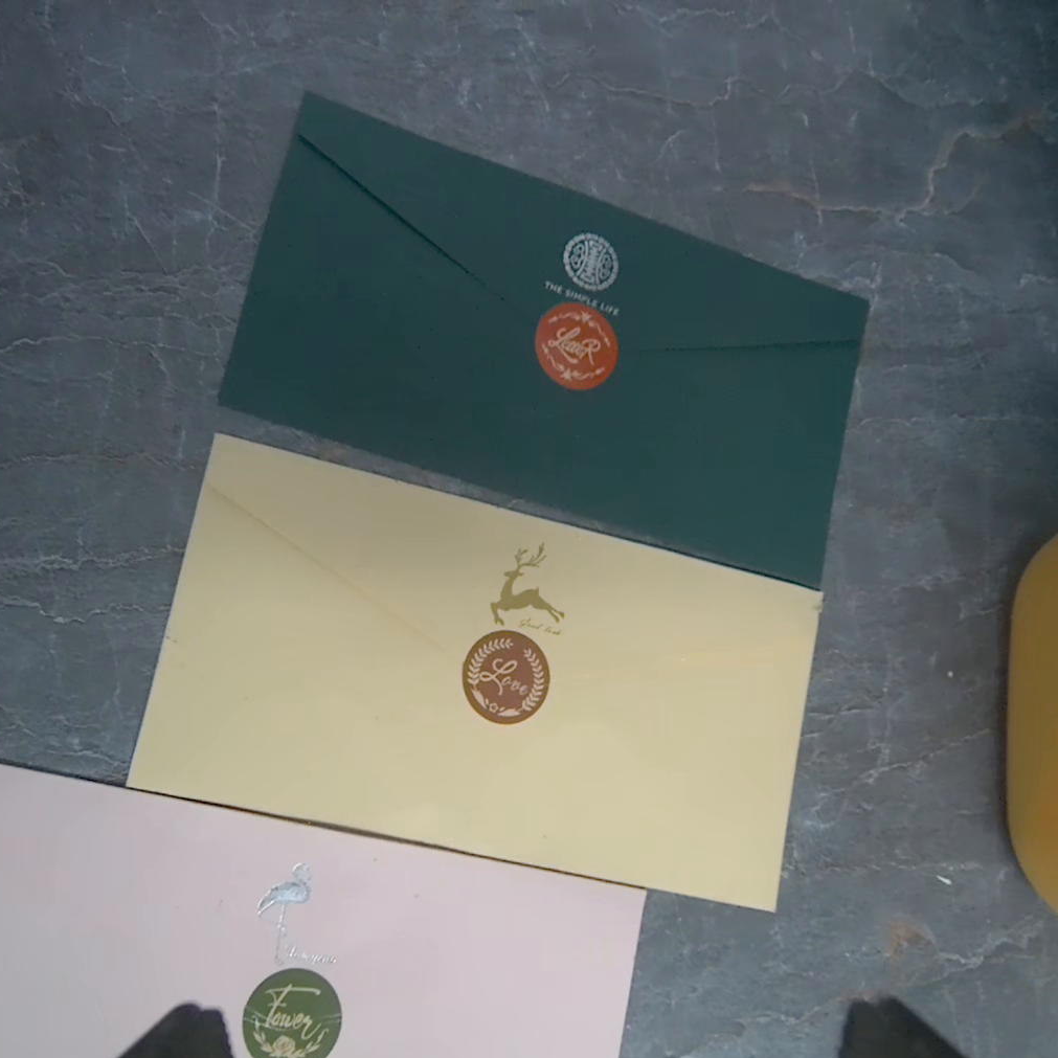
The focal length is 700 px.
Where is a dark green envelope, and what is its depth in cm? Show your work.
Location: (546, 358)
Edges: (259, 247), (841, 434)
Size in pixels = √((841 − 259)² + (434 − 247)²) = 611 px
Actual size ≈ 21.8 cm
Distance = focal length × actual size / size in pixels = 700 × 21.8 / 611 = 25.0 cm
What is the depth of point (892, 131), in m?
0.28
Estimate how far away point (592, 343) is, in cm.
25.4
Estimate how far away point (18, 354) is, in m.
0.22
